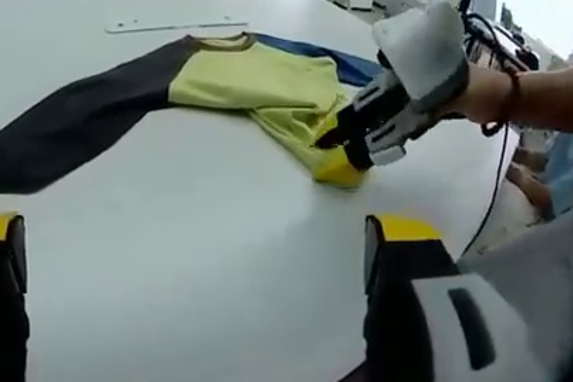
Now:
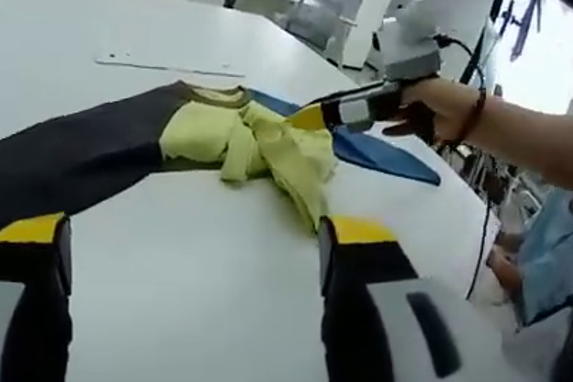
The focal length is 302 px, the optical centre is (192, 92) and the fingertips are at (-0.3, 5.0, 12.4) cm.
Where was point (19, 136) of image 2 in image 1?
[44, 102]
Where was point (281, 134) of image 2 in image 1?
[288, 70]
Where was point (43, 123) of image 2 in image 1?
[64, 88]
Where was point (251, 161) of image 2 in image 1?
[262, 96]
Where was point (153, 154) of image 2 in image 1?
[167, 97]
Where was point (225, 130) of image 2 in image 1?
[234, 71]
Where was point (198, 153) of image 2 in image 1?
[210, 93]
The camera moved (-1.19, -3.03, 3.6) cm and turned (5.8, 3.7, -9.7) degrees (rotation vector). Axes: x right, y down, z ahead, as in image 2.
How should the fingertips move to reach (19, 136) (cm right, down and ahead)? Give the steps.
Same point in image 1: (44, 102)
Lens distortion: too large to triangulate
Depth ≈ 28.1 cm
Right of the camera ≈ -18.4 cm
Down from the camera ≈ 4.7 cm
Offset = (right, down, depth) − fingertips = (-18.4, 4.7, 28.1) − (-0.3, 5.0, 12.4) = (-18.1, -0.3, 15.7) cm
If I closed now, would that point be between the fingertips? no
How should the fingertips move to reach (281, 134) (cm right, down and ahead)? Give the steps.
Same point in image 1: (288, 70)
Lens distortion: too large to triangulate
Depth ≈ 34.0 cm
Right of the camera ≈ 10.5 cm
Down from the camera ≈ 5.0 cm
Offset = (right, down, depth) − fingertips = (10.5, 5.0, 34.0) − (-0.3, 5.0, 12.4) = (10.8, 0.0, 21.6) cm
If I closed now, would that point be between the fingertips? no
